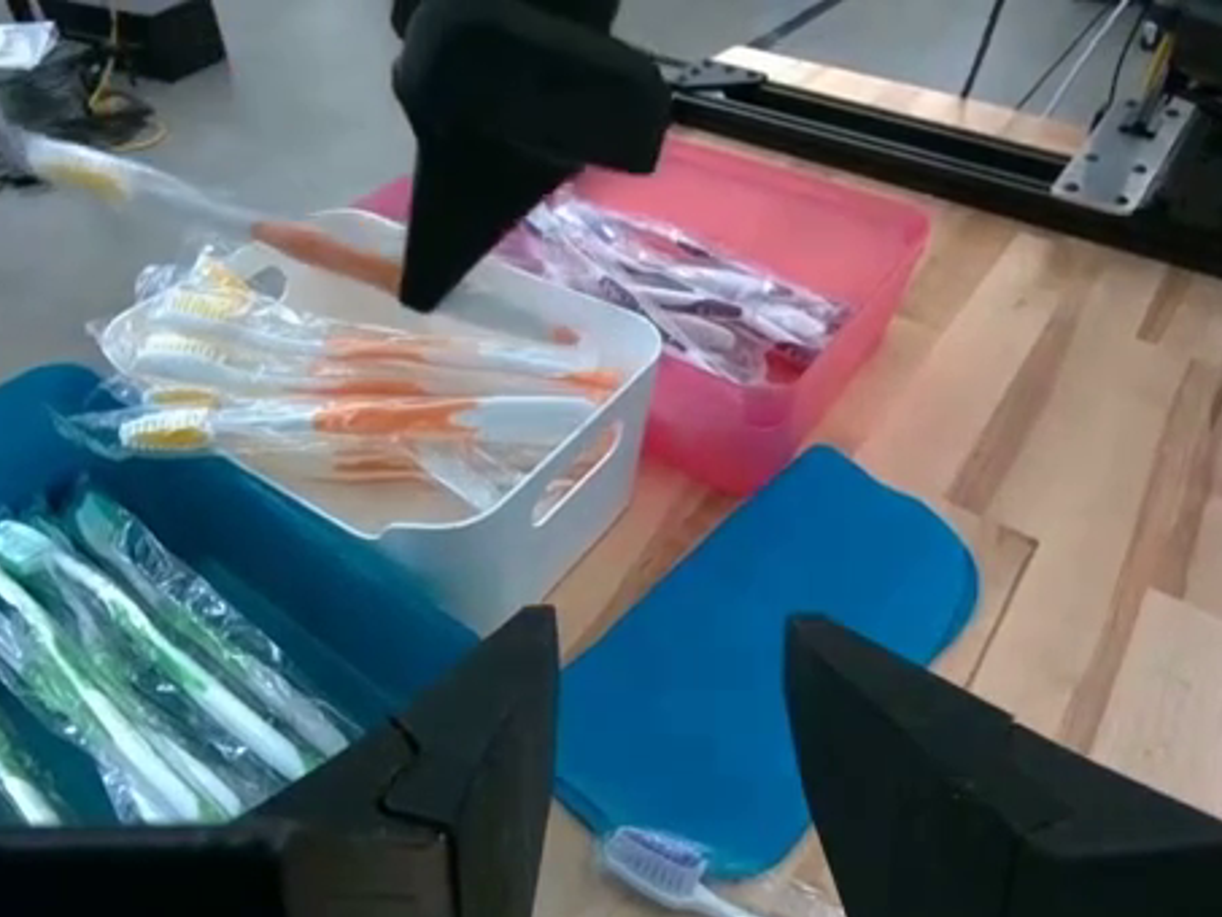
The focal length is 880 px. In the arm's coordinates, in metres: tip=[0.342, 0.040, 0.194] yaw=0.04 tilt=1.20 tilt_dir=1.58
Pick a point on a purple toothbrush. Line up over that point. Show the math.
Purple toothbrush: pixel (726, 904)
Going straight down, the gripper lands: below the image
Gap right in the image ≈ 0.042 m
Gap up in the image ≈ 0.046 m
Image right, in the arm's axes = (cos(yaw), sin(yaw)) = (cos(0.04), sin(0.04)) = (0.999, 0.040)
Image up, in the arm's axes = (-sin(yaw), cos(yaw)) = (-0.040, 0.999)
Move = gap right × image right + gap up × image up = 0.042 × (0.999, 0.040) + 0.046 × (-0.040, 0.999) = (0.040, 0.048) m
Goal = tip + move = (0.342, 0.040) + (0.040, 0.048) = (0.382, 0.088) m
Length of the move = √(0.040² + 0.048²) = 0.062 m
Already lined up (within 0.02 m)? 0.062 ≥ 0.02, so no
